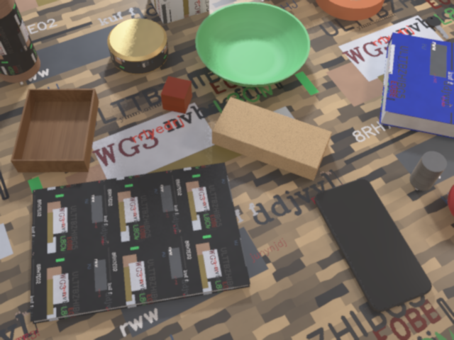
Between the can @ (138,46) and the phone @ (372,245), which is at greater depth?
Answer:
can
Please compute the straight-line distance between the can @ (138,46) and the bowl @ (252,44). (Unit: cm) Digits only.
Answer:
17.1
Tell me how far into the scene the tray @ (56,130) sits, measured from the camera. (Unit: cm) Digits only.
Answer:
67.6
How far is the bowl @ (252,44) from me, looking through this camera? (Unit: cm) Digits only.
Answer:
76.4
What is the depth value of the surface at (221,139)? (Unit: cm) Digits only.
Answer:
65.5
